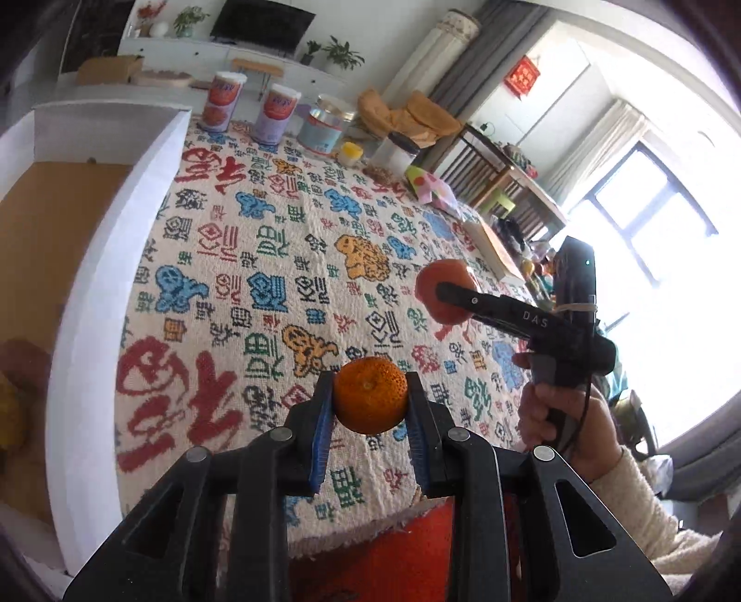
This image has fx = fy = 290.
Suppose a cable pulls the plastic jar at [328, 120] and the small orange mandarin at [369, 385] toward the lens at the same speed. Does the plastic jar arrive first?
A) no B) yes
A
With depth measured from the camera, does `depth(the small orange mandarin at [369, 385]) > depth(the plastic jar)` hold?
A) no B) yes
A
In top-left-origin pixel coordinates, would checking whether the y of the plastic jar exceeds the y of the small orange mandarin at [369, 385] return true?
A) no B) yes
A
